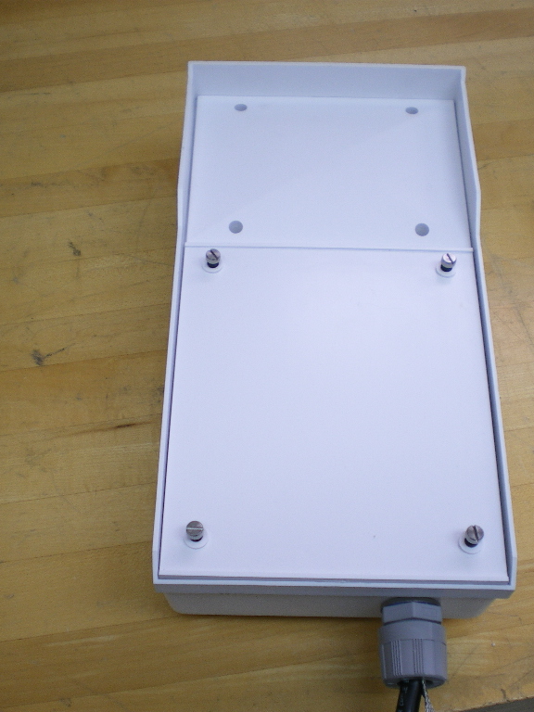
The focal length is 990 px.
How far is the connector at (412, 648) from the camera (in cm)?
49.7
